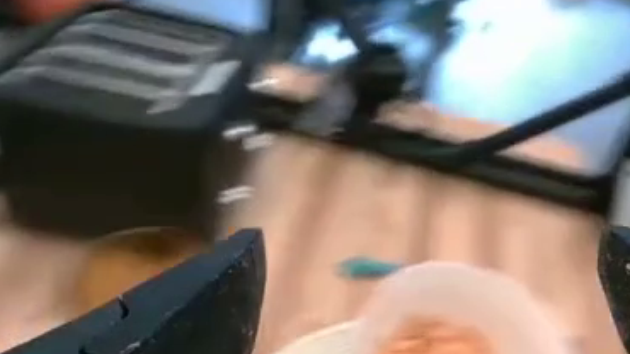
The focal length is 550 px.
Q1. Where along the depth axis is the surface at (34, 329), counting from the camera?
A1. 52.6 centimeters

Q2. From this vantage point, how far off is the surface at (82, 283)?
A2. 56.7 centimeters

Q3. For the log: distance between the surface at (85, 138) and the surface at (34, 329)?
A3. 17.6 centimeters

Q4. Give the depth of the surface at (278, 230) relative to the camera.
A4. 66.6 centimeters

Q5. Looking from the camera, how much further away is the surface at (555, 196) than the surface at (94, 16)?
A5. 13.4 centimeters

